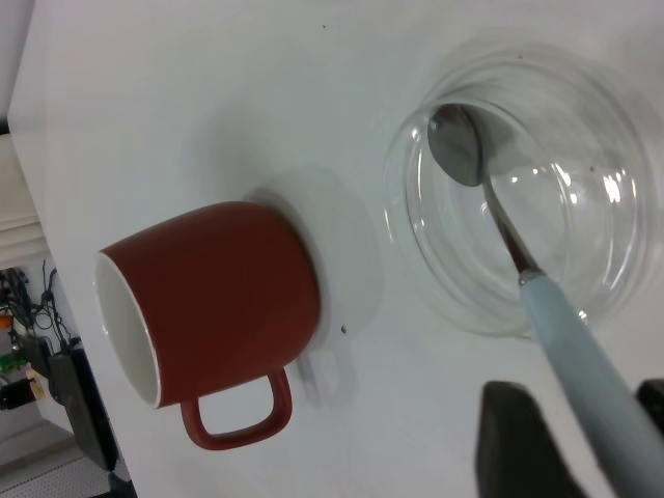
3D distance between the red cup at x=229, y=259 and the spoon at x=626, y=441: 0.21 m
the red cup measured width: 0.11 m
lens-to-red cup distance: 0.28 m
